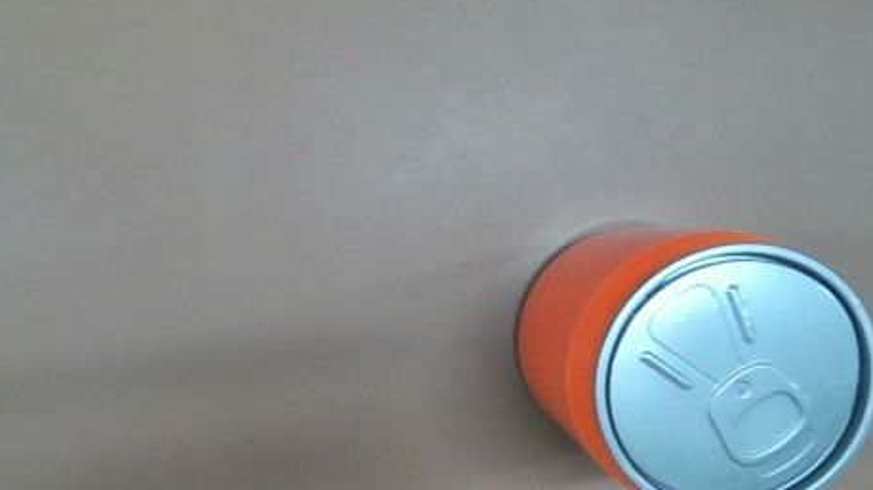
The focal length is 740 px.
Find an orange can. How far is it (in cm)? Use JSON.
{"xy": [708, 361], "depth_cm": 42.9}
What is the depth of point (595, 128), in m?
0.598
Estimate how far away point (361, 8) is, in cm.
59.0
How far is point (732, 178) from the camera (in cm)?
59.9
